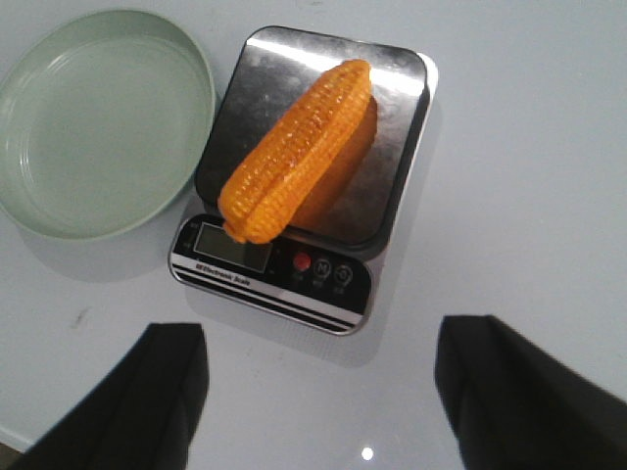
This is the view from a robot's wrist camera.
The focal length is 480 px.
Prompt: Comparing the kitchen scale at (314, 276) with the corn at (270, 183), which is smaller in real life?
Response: corn

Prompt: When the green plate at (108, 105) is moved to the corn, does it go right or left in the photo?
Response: right

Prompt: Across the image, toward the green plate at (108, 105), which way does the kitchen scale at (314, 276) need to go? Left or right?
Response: left

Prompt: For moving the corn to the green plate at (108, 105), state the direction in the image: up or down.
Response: up

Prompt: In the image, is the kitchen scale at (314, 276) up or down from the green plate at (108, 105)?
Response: down

